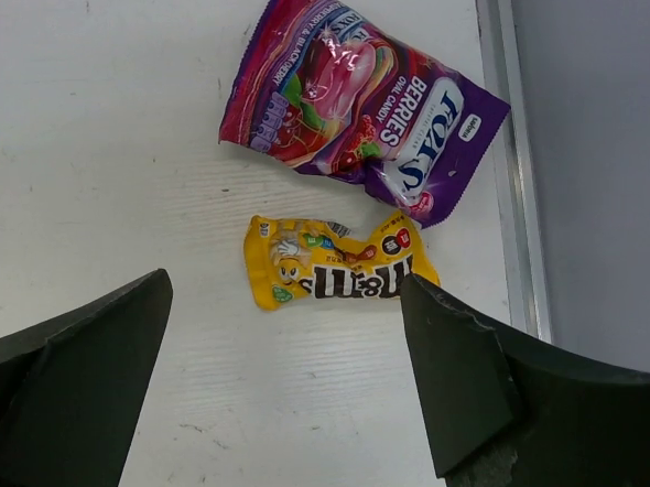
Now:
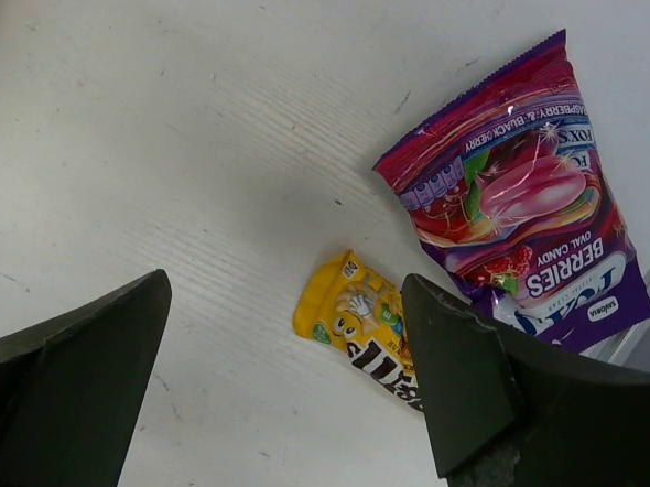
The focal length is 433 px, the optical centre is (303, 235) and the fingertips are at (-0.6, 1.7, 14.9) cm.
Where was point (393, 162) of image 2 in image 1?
[228, 126]
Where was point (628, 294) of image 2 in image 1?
[481, 105]
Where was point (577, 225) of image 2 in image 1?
[388, 77]
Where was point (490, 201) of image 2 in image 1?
[323, 108]
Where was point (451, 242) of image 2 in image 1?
[314, 153]
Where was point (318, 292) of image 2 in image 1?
[258, 265]
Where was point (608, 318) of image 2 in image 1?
[480, 130]
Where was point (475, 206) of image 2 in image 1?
[316, 118]
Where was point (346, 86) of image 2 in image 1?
[170, 105]
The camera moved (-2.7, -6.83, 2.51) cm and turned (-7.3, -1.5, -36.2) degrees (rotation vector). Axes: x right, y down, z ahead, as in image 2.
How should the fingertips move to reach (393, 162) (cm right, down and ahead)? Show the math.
In image 1: (228, 126)
Lens distortion: small
With the camera's turn undone = (228, 126) rotated by (7.3, 1.5, 36.2) degrees = (335, 48)
Shift in y = 48 - 162 = -114 px
Pixels from centre = 48 - 235 = -187 px
Depth = (focal length * move down - pixels from centre * move ahead) / shift = (433 * (-6.83) - (-187) * 2.51) / (-114) = (-2957.39 - (-469.37)) / (-114) = -2488.02 / (-114) = 21.8 cm
Right of the camera = (x - centre x) * depth / focal length = (393 - 303) * 21.8 / 433 = 4.5 cm
Down from the camera = (y - centre y) * depth / focal length = (162 - 235) * 21.8 / 433 = -3.7 cm
From the fingertips = (right, down, depth) - fingertips = (4.5, -3.7, 21.8) - (-0.6, 1.7, 14.9) = (5.1, -5.4, 6.9) cm
If I closed now, would that point be between the fingertips? no
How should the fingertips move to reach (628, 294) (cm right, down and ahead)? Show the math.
In image 1: (481, 105)
Lens distortion: small
With the camera's turn undone = (481, 105) rotated by (7.3, 1.5, 36.2) degrees = (561, 186)
Shift in y = 186 - 294 = -108 px
Pixels from centre = 186 - 235 = -49 px
Depth = (focal length * move down - pixels from centre * move ahead) / shift = (433 * (-6.83) - (-49) * 2.51) / (-108) = (-2957.39 - (-122.99)) / (-108) = -2834.4 / (-108) = 26.2 cm
Right of the camera ≈ 20.0 cm
Down from the camera ≈ 3.6 cm
From the fingertips = (right, down, depth) - fingertips = (20.0, 3.6, 26.2) - (-0.6, 1.7, 14.9) = (20.6, 1.9, 11.3) cm
If I closed now, would that point be between the fingertips? no
